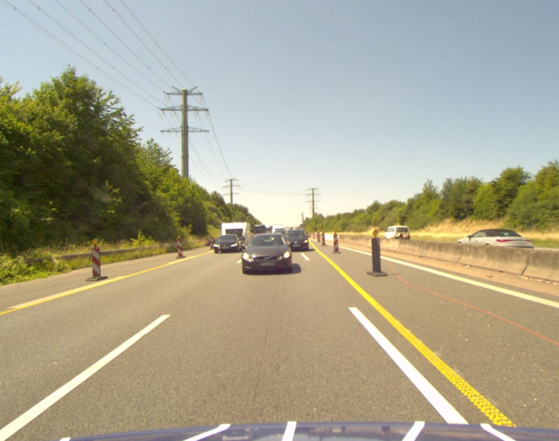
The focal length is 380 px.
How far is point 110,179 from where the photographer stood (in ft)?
114

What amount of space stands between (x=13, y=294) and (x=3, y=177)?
1504cm

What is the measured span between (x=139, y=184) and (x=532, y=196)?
1834 inches

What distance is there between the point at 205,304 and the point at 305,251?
737 inches

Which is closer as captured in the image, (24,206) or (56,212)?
(24,206)

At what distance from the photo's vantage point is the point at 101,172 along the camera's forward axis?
120 ft

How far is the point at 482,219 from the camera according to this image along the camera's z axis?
187ft

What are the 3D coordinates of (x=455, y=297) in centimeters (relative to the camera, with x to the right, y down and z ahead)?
(403, 178, 844)

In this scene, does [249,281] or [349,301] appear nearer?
[349,301]

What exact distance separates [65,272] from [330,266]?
1198 centimetres

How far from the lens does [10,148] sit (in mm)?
24400

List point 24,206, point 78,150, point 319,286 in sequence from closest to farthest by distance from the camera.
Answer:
point 319,286 < point 24,206 < point 78,150

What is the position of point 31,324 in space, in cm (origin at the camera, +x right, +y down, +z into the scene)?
(-492, 209, 763)

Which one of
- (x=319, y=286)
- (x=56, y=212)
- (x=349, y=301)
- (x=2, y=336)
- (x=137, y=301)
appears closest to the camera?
(x=2, y=336)

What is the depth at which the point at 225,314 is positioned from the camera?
7.60 m

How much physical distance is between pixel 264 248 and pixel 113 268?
30.0 ft

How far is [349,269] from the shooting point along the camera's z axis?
1496 centimetres

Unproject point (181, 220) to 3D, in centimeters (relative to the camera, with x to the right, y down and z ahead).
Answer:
(-1234, 15, 4818)

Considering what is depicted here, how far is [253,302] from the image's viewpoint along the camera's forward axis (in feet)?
28.2

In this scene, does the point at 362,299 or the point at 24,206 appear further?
the point at 24,206

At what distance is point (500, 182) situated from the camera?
53531 millimetres

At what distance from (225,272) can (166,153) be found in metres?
43.1

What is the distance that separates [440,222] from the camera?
70.9 meters
